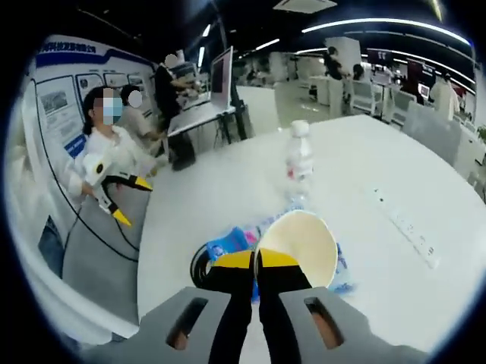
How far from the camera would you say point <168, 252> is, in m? 0.291
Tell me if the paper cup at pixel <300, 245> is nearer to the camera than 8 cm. nope
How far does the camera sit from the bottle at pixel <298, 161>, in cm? 28.8
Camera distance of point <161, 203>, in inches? 16.7
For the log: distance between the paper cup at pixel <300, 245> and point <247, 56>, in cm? 553.8
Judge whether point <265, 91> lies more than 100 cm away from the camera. yep
